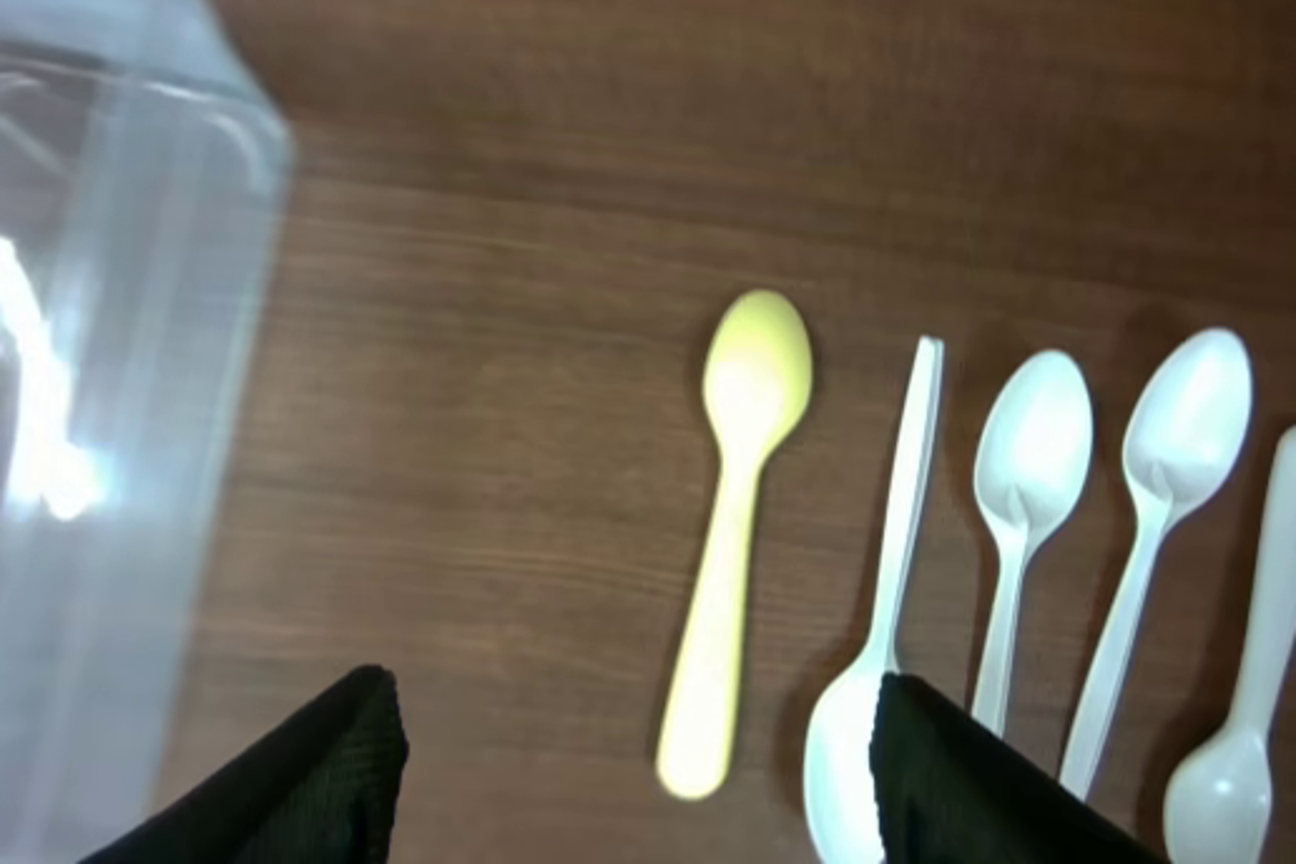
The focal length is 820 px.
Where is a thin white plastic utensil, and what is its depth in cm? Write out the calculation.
Position in the image: (1191, 410)
Edges: (1063, 761), (1224, 330)
Size in the image = sqrt((1224 - 1063)**2 + (761 - 330)**2) = 460 px
Real size ~ 14.9 cm
Distance from the camera = focal length * real size / size in the image = 820 * 14.9 / 460 = 26.6 cm
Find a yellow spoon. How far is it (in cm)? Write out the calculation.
Position in the image: (757, 365)
Edges: (706, 795), (768, 291)
Size in the image = sqrt((768 - 706)**2 + (795 - 291)**2) = 508 px
Real size ~ 15.9 cm
Distance from the camera = focal length * real size / size in the image = 820 * 15.9 / 508 = 25.7 cm
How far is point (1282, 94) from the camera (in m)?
0.288
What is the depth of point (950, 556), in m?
0.266
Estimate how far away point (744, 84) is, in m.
0.275
